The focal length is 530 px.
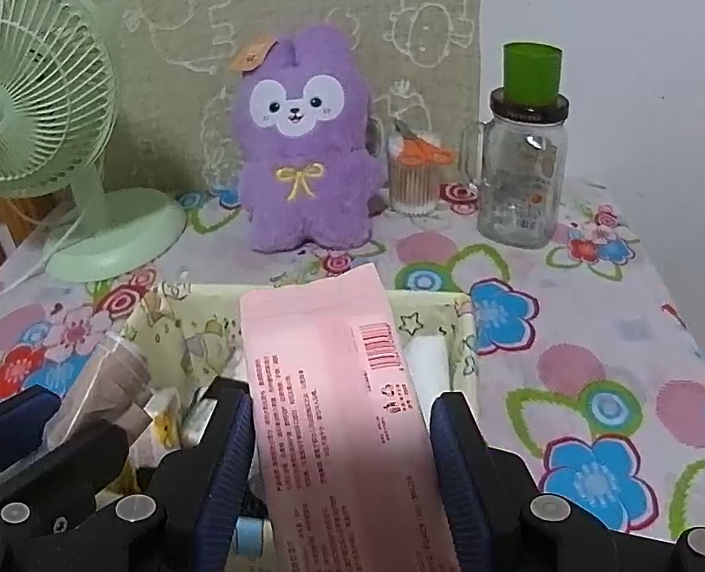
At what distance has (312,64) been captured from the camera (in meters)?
0.483

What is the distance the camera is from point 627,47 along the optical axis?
48.7 centimetres

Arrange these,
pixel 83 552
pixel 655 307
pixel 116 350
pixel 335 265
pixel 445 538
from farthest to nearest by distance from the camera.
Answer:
1. pixel 335 265
2. pixel 655 307
3. pixel 116 350
4. pixel 445 538
5. pixel 83 552

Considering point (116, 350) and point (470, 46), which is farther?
point (470, 46)

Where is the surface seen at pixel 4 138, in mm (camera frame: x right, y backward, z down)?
(-281, -353, -118)

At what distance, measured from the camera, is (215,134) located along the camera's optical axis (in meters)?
0.587

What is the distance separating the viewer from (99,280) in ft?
1.613

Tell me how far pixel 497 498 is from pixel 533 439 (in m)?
0.263

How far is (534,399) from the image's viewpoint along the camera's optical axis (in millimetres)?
346

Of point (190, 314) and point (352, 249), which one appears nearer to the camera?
point (190, 314)

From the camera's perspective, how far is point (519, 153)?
0.436m

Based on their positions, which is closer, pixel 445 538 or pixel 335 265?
pixel 445 538

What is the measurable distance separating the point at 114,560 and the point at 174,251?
491mm

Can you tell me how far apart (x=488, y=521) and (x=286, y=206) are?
42.5 centimetres

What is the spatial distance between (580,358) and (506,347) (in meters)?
0.058

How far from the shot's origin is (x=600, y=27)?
1.567 feet

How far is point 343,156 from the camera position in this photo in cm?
47.7

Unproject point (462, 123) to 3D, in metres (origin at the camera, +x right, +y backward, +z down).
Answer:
(0.122, -0.560, -0.179)

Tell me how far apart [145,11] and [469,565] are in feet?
1.952

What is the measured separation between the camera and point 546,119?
410 mm

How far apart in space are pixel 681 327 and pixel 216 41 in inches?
21.07

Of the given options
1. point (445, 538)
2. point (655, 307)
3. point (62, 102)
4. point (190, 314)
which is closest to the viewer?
point (445, 538)

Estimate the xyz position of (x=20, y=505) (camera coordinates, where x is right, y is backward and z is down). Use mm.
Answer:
(-70, -90, 47)
